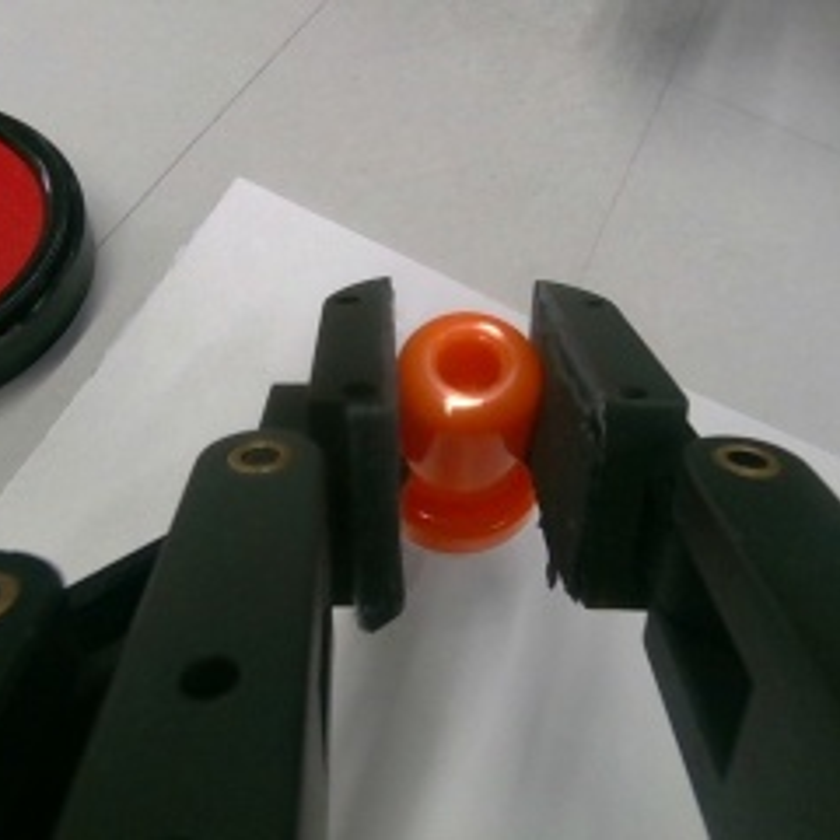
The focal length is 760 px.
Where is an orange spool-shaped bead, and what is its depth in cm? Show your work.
Location: (467, 358)
Endpoints: (470, 313), (470, 551)
Span in the image = 551 - 313 = 238 px
Actual span: about 3.2 cm
Depth = focal length * actual span / span in the image = 760 * 3.2 / 238 = 10.2 cm
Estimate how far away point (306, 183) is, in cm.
16.8
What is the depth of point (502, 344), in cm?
9.8
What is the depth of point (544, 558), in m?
0.133
